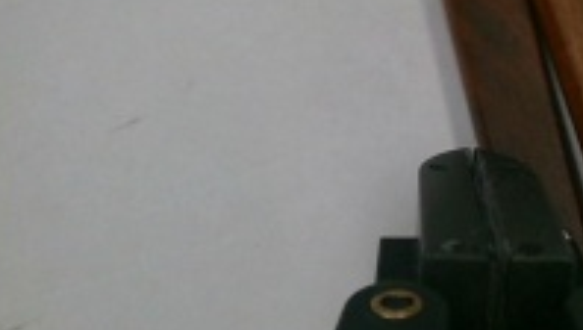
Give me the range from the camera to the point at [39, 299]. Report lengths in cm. roughly 12.6 cm
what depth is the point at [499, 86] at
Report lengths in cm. roughly 10.9 cm
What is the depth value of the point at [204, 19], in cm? roughly 14.1 cm
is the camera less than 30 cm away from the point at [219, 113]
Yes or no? yes
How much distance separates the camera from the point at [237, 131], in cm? roughly 12.9 cm
